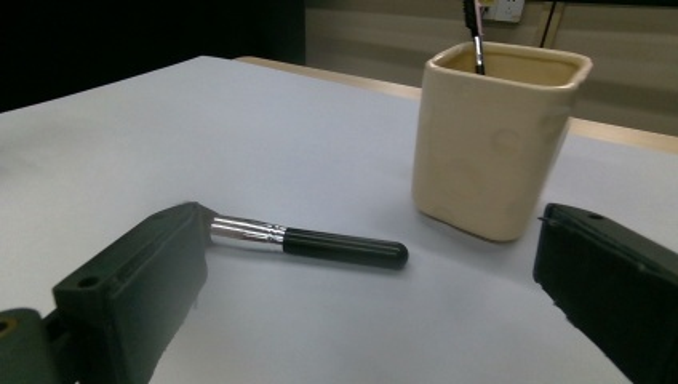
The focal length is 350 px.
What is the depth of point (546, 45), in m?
1.249
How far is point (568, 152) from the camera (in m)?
0.330
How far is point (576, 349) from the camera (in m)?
0.173
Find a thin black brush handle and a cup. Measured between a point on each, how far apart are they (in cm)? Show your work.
Thin black brush handle: at (382, 253), depth ≈ 21.4 cm
Cup: at (494, 116), depth ≈ 18.6 cm
Difference across the image ≈ 9.7 cm
Depth difference = 21.4 - 18.6 = 2.8 cm
Straight-line distance = √(difference across the image² + depth difference²) = √(9.7² + 2.8²) = 10.1 cm
